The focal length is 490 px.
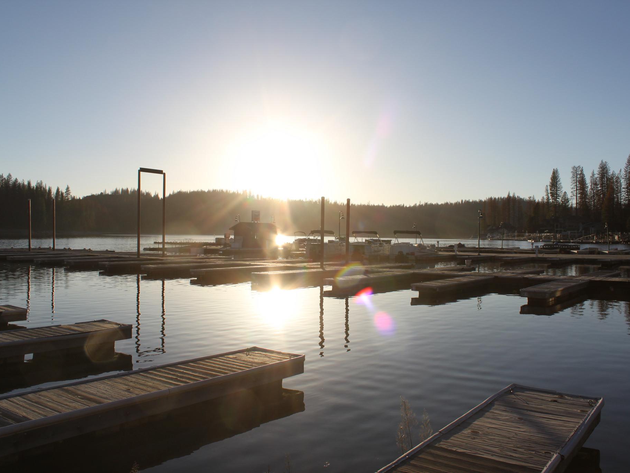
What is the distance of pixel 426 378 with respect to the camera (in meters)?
9.45

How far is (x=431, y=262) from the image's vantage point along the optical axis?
46.3 meters

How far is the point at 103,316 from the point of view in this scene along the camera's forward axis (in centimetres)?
1626

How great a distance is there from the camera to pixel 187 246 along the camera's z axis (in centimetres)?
7447

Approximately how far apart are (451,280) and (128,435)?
2004 cm

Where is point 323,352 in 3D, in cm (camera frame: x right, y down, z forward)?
(21, 275, 1166)

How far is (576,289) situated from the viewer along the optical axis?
22524 mm

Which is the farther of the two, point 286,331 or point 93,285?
point 93,285

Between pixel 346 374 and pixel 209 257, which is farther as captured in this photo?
pixel 209 257

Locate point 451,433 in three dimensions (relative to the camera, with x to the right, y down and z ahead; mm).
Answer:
(1553, 2240, 5582)

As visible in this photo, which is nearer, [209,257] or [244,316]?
[244,316]

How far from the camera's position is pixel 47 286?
25.0 metres

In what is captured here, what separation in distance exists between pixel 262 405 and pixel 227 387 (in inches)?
36.1

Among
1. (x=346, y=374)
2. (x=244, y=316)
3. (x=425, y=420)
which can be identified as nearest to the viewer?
(x=425, y=420)

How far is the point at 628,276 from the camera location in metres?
31.4

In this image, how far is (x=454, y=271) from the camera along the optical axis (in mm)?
29481

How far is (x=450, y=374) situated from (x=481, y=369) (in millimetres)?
802

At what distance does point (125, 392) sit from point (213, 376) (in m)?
1.25

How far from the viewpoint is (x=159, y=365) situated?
881cm

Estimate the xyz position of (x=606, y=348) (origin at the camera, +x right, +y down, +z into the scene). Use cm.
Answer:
(737, 282, 1232)

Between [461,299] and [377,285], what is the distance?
538 centimetres

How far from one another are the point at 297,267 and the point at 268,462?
2658 centimetres

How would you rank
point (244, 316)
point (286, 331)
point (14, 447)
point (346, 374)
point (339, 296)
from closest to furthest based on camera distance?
point (14, 447), point (346, 374), point (286, 331), point (244, 316), point (339, 296)
